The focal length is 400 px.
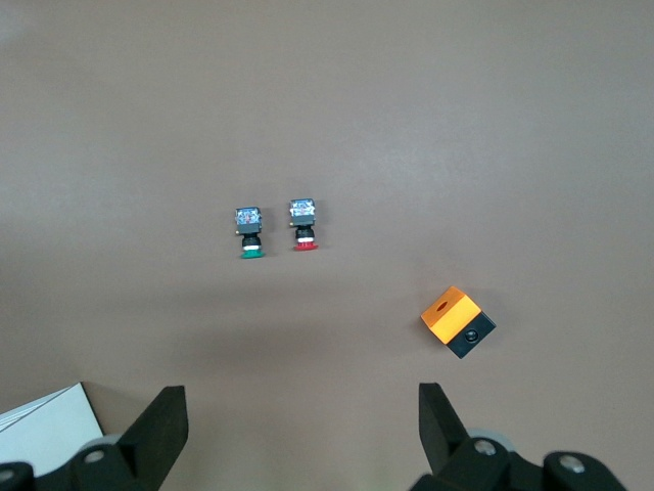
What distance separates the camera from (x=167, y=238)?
2.143ft

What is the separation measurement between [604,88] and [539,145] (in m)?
0.128

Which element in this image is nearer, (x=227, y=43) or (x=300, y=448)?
(x=227, y=43)

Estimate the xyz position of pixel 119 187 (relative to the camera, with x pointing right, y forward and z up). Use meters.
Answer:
(-0.347, 0.648, 0.098)

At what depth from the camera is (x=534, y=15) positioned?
59.4 cm

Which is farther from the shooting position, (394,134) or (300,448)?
(300,448)

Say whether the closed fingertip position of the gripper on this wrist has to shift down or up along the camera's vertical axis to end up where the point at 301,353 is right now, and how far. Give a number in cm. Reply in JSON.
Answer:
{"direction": "down", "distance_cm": 11.8}

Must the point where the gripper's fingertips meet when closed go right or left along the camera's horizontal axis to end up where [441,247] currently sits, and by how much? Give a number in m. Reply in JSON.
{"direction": "right", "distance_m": 0.191}

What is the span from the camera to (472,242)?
0.631 meters

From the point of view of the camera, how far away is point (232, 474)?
27.15 inches

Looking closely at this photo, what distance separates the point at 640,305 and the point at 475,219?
299 mm

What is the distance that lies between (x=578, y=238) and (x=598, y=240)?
3.1 cm

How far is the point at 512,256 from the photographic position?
0.630 meters

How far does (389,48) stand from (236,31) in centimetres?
24.1

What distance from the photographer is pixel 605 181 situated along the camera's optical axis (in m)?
0.612

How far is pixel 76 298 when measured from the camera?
0.669 meters

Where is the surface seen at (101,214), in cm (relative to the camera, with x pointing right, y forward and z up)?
(-37.9, 65.4, 5.5)

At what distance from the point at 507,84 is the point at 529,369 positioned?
18.04 inches

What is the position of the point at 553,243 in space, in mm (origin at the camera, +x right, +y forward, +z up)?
(356, 625, 5)

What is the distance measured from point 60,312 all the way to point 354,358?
0.507 m

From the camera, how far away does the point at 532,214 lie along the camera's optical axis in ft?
2.042

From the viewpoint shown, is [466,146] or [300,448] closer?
[466,146]

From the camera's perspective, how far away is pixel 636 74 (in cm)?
59.6

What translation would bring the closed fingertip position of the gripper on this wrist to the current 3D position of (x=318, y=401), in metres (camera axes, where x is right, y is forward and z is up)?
(-0.008, 0.506, -0.202)

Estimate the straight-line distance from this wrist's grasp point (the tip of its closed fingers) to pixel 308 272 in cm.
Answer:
48.6
